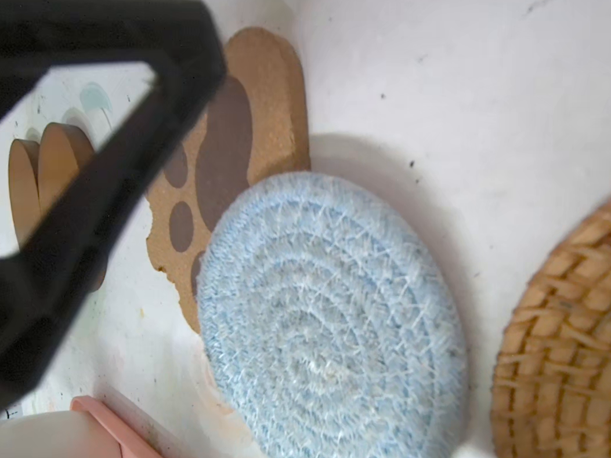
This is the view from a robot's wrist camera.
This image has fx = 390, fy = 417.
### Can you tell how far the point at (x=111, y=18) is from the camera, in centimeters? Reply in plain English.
The camera is separated from the point at (x=111, y=18) by 7.9 centimeters.

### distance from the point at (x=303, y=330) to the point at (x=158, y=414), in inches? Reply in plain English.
A string stretched from the point at (x=303, y=330) to the point at (x=158, y=414) would measure 6.5 inches.

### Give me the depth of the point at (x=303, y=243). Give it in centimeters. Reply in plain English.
The camera is separated from the point at (x=303, y=243) by 12.3 centimeters.

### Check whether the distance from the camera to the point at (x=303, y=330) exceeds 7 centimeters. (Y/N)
Y.

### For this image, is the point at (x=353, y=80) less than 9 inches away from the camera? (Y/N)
Y.

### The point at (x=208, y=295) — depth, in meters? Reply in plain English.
Relative to the camera, the point at (x=208, y=295) sits at a depth of 0.159 meters.

